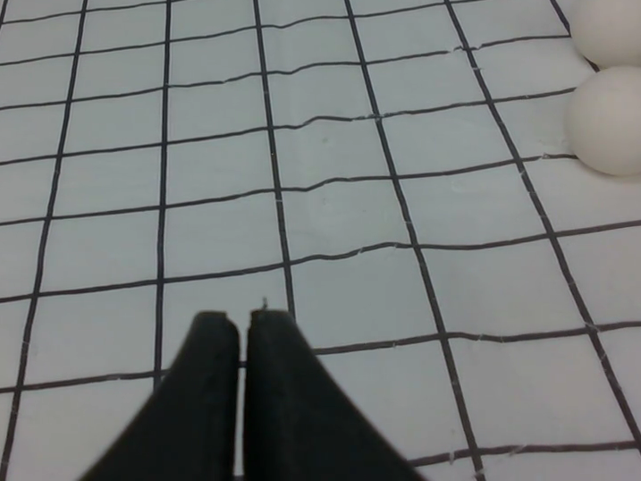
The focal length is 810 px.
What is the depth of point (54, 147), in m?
0.34
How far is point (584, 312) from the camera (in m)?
0.25
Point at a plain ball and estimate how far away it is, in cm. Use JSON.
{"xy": [624, 108], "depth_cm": 27.3}
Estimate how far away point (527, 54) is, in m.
0.34
